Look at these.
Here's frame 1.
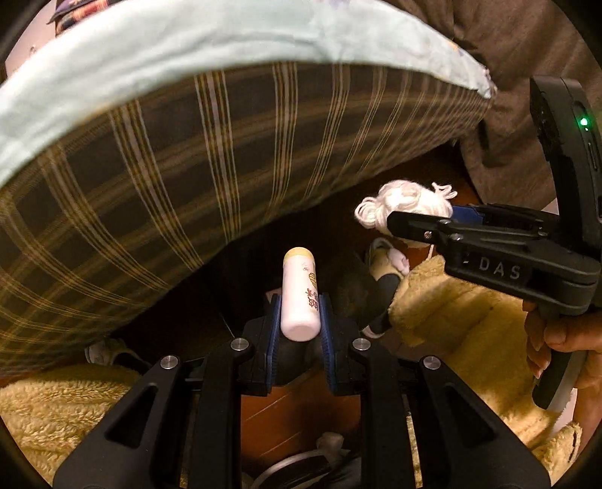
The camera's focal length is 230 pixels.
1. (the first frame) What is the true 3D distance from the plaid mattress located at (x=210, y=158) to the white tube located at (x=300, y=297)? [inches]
3.3
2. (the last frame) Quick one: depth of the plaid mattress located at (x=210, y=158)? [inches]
4.2
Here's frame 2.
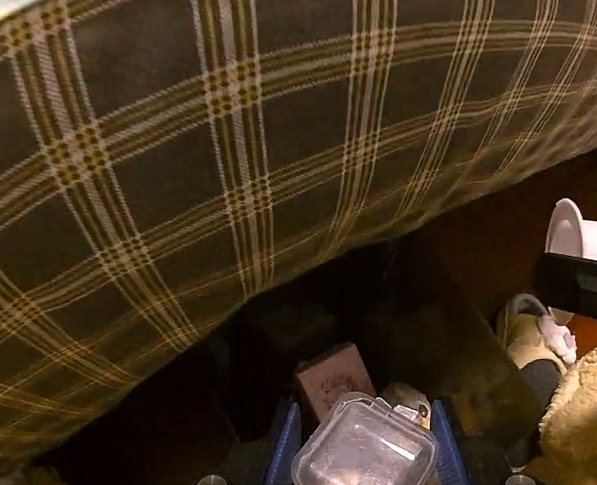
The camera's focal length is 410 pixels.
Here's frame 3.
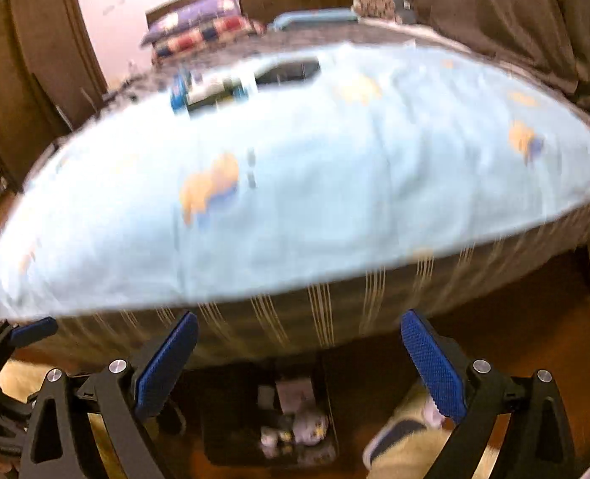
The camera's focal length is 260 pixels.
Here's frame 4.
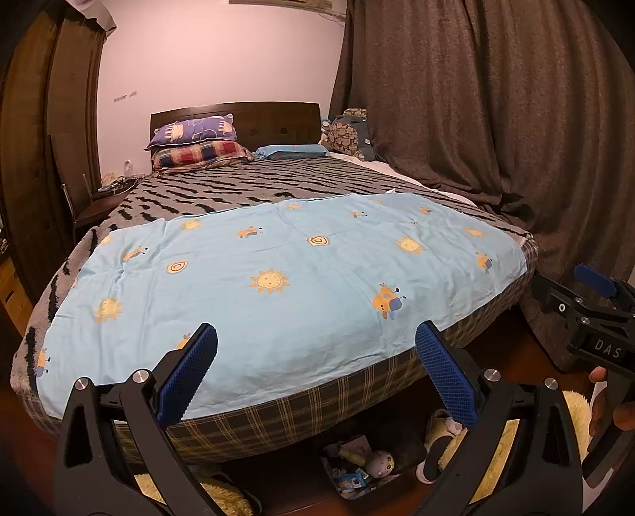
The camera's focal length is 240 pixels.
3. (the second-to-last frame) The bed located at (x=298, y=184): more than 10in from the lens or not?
no
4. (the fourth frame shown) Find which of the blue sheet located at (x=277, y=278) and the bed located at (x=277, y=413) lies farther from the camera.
blue sheet
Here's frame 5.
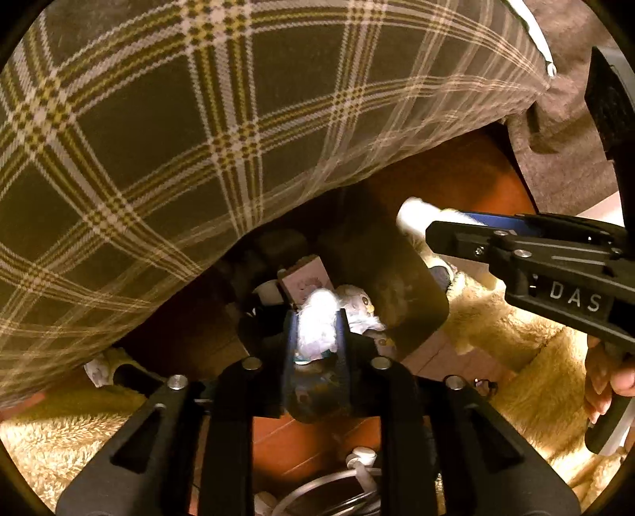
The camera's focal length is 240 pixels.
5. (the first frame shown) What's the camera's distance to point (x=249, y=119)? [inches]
4.1
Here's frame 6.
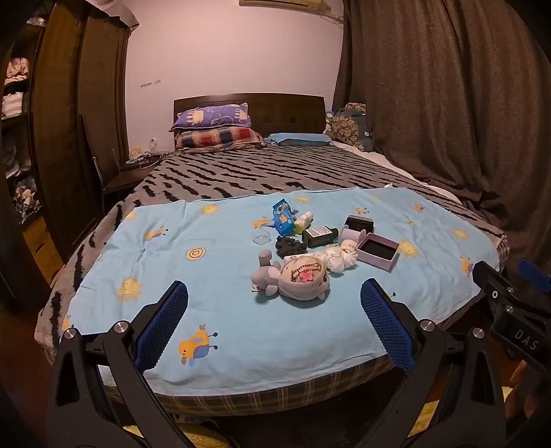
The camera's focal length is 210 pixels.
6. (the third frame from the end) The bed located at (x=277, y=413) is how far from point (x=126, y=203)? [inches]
43.5
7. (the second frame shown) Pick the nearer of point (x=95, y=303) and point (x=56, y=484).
point (x=95, y=303)
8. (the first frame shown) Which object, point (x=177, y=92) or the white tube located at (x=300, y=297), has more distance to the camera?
white tube located at (x=300, y=297)
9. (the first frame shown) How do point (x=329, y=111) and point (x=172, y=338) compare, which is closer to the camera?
point (x=329, y=111)
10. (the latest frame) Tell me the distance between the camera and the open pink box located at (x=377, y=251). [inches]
16.0
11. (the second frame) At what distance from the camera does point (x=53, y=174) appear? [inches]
3.2
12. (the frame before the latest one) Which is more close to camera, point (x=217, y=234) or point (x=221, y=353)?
point (x=217, y=234)
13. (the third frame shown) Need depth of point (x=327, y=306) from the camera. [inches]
7.5
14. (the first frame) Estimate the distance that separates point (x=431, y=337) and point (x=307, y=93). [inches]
14.8
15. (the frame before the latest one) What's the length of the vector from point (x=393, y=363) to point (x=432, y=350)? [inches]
17.8
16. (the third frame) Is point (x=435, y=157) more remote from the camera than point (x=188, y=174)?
no
